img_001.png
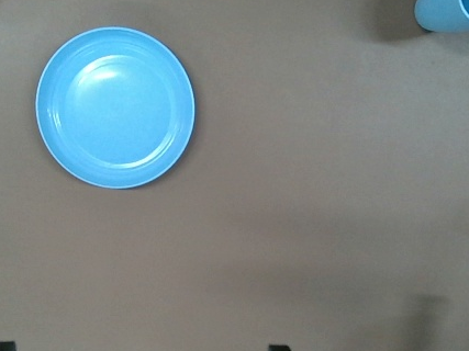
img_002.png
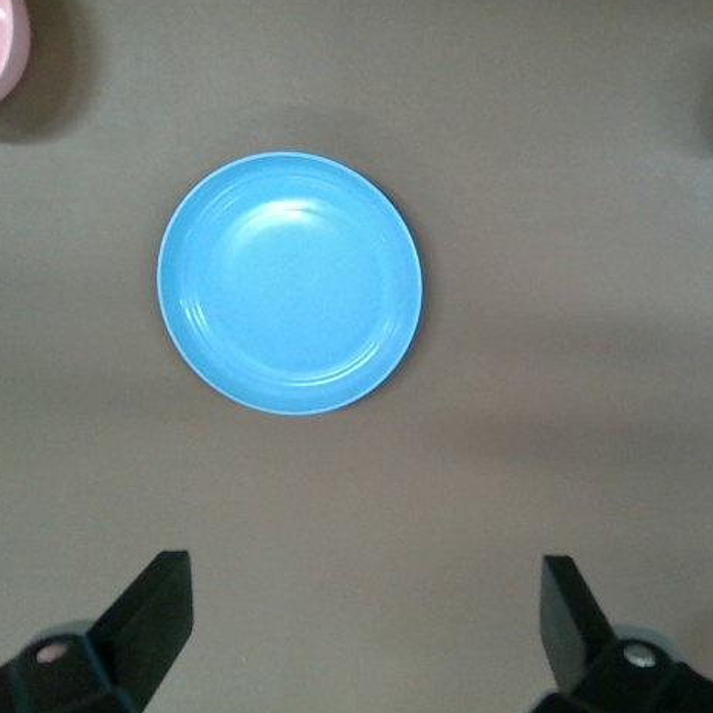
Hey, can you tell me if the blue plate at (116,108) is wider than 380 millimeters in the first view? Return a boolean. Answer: false
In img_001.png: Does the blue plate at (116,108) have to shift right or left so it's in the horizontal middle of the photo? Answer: right
